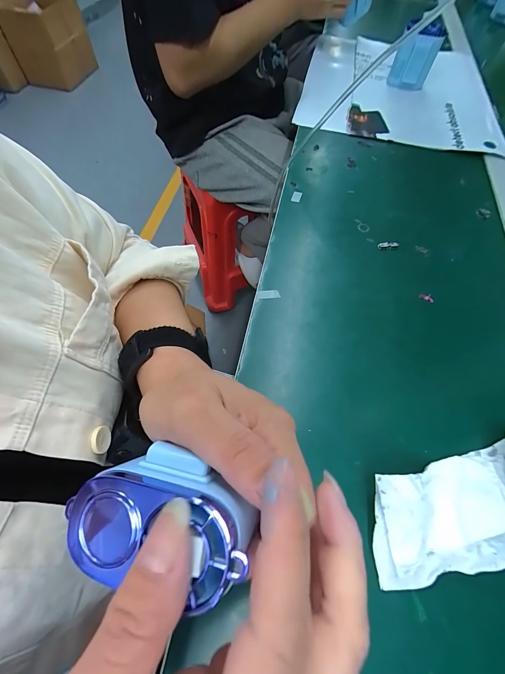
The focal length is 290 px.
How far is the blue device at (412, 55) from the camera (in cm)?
51.1
